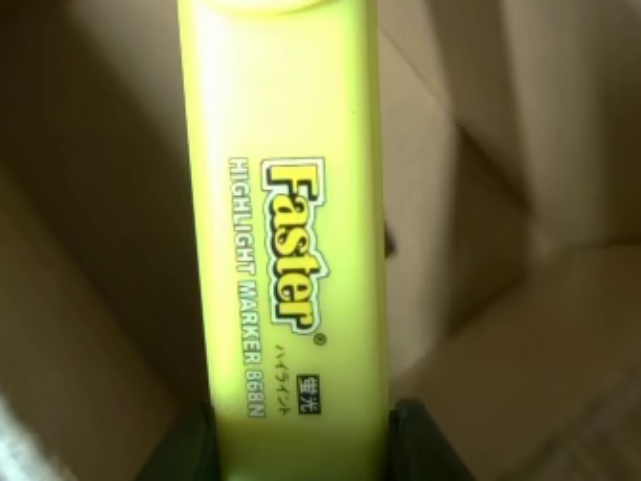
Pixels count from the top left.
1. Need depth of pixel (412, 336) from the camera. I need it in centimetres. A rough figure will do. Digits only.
20
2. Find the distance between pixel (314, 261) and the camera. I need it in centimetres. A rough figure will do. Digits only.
8
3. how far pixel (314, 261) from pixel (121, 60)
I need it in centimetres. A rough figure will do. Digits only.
16
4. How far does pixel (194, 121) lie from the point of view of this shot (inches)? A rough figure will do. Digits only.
3
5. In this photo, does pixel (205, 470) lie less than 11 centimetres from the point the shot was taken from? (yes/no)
Yes.
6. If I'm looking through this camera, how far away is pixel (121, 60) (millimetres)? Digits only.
205
